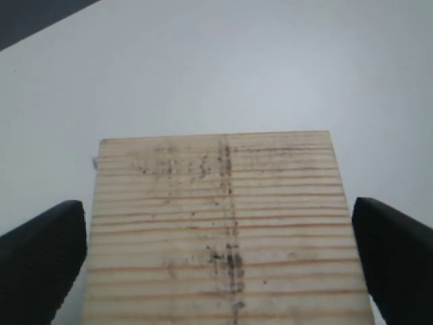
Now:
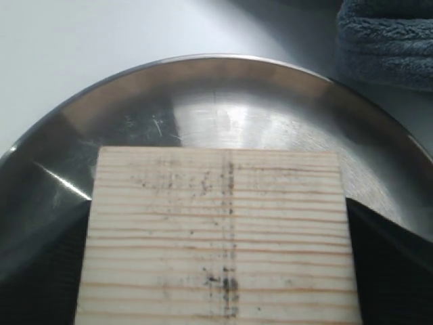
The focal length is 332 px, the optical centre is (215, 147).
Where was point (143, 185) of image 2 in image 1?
moved
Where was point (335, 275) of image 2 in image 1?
moved
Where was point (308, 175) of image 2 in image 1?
moved
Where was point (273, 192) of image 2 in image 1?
moved
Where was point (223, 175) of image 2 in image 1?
moved
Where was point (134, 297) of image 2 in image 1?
moved
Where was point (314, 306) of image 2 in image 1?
moved
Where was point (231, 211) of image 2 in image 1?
moved
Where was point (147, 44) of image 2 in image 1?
out of view
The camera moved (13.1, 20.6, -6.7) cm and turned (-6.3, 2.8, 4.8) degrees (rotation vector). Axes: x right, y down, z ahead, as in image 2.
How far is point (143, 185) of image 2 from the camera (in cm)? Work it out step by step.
In image 1: it moved, so can't triangulate
Estimated depth ≈ 10.1 cm
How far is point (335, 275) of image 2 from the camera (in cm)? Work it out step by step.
In image 1: it moved, so can't triangulate
Estimated depth ≈ 9.3 cm
